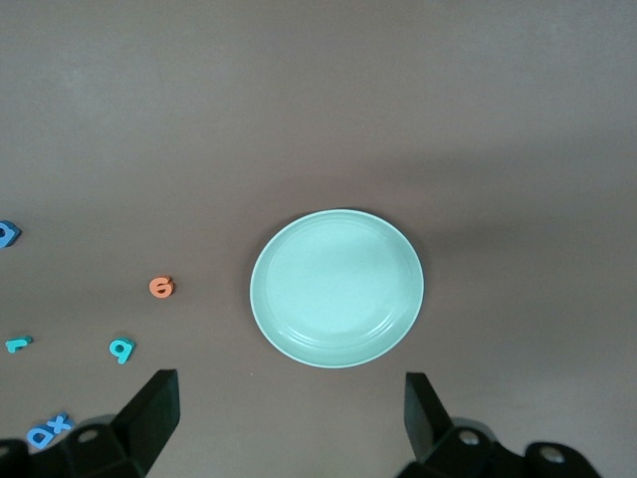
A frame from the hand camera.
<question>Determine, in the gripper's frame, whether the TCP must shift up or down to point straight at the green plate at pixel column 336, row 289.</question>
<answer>In the gripper's own frame, pointing straight at the green plate at pixel column 336, row 289 requires the gripper to move down.</answer>
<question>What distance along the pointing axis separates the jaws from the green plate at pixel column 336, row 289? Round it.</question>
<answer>The gripper's remaining advance to be level with the green plate at pixel column 336, row 289 is 29 cm.</answer>
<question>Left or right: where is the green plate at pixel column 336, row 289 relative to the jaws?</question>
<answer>Compared with the jaws, the green plate at pixel column 336, row 289 is off to the right.</answer>
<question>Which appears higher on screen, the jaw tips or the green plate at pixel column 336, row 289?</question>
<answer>The green plate at pixel column 336, row 289 is higher in the photo.</answer>
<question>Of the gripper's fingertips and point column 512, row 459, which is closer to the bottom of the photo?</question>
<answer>Point column 512, row 459 is nearer the bottom of the photo than the gripper's fingertips.</answer>
